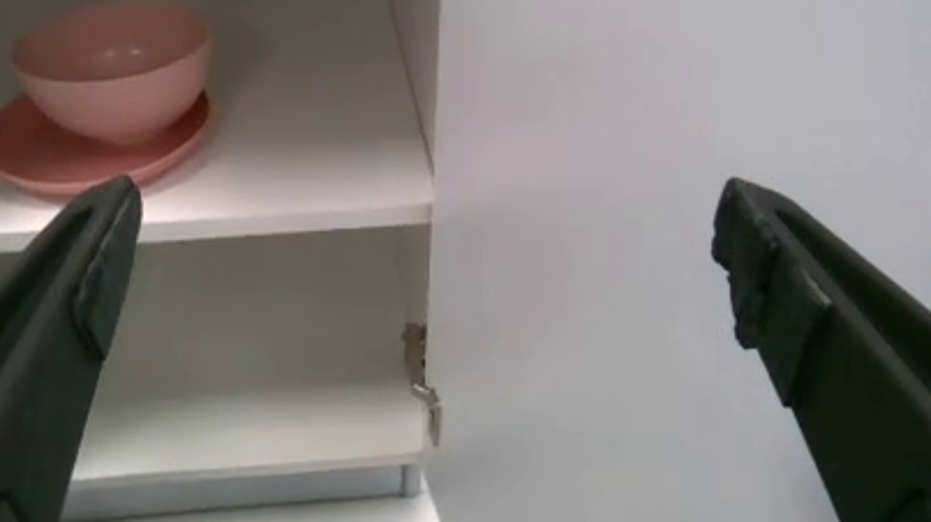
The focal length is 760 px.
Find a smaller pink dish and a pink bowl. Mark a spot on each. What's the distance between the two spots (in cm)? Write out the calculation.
Smaller pink dish: pixel (51, 162), depth ~ 52.1 cm
Pink bowl: pixel (72, 61), depth ~ 57.9 cm
Offset in the image plane ~ 8.3 cm
Depth offset = 57.9 - 52.1 = 5.8 cm
Distance = sqrt(offset in the image plane**2 + depth offset**2) = sqrt(8.3**2 + 5.8**2) = 10.1 cm
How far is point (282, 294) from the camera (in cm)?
79.7
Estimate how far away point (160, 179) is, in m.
0.526
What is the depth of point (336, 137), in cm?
55.3
